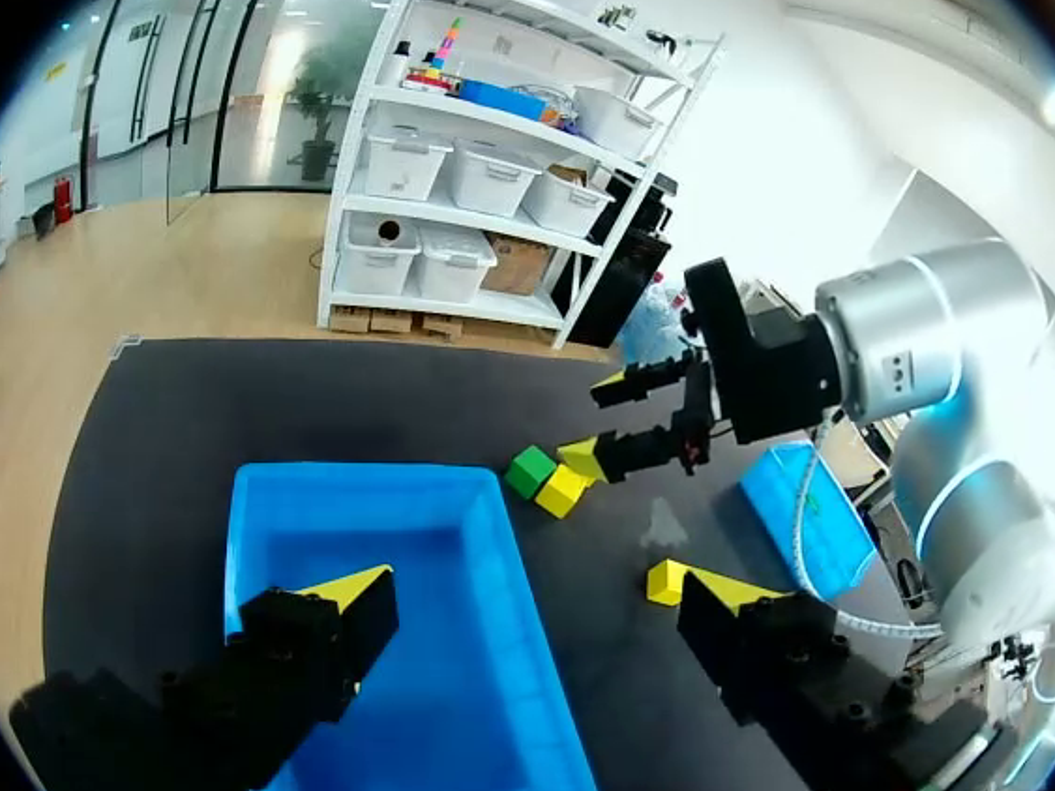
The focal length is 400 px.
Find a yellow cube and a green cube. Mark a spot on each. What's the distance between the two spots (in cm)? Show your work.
Yellow cube: at (566, 486), depth ≈ 33.8 cm
Green cube: at (529, 469), depth ≈ 33.6 cm
Gap across the image ≈ 3.6 cm
Depth gap = 33.8 - 33.6 = 0.2 cm
Total distance = √(gap across the image² + depth gap²) = √(3.6² + 0.2²) = 3.6 cm
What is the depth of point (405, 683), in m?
0.206
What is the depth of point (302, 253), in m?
1.649
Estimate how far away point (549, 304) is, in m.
1.864
